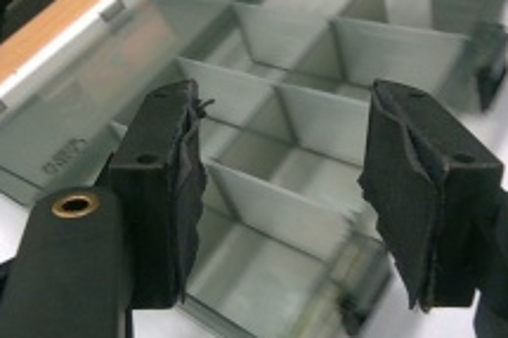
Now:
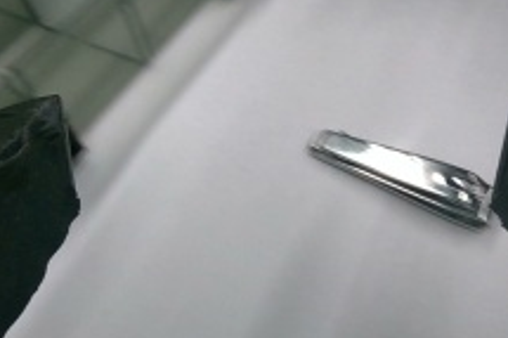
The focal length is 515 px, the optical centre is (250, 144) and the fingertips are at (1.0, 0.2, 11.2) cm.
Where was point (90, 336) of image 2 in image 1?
out of view
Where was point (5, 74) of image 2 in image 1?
[352, 220]
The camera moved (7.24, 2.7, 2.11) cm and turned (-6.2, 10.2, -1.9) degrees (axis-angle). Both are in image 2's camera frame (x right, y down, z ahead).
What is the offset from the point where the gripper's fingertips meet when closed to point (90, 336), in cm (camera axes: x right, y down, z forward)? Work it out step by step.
Same point in image 1: out of view, so can't triangulate
Depth by eye ≈ 14.1 cm
Right of the camera = (x − centre x) × depth ÷ focal length = (90 − 250) × 14.1 ÷ 515 = -4.4 cm
Down from the camera = (y − centre y) × depth ÷ focal length = (336 − 144) × 14.1 ÷ 515 = 5.3 cm
Offset = (right, down, depth) − fingertips = (-4.4, 5.3, 14.1) − (1.0, 0.2, 11.2) = (-5.4, 5.1, 2.9) cm
Between the fingers? no
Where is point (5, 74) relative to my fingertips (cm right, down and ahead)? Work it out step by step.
Same point in image 1: (352, 220)
Lens distortion: small
Without the rotation = (352, 220) rotated by (6.2, -10.2, 1.9) degrees = (257, 164)
Shift in x = 257 − 5 = 252 px
Pixels from centre = 257 − 250 = 7 px
Depth = (focal length × move right − pixels from centre × move ahead) ÷ shift = (515 × 7.24 − 7 × 2.11) ÷ 252 = (3728.6 − 14.77) ÷ 252 = 3713.83 ÷ 252 = 14.7 cm
Right of the camera = (x − centre x) × depth ÷ focal length = (5 − 250) × 14.7 ÷ 515 = -7.0 cm
Down from the camera = (y − centre y) × depth ÷ focal length = (74 − 144) × 14.7 ÷ 515 = -2.0 cm
Offset = (right, down, depth) − fingertips = (-7.0, -2.0, 14.7) − (1.0, 0.2, 11.2) = (-8.0, -2.2, 3.5) cm
Between the fingers? no
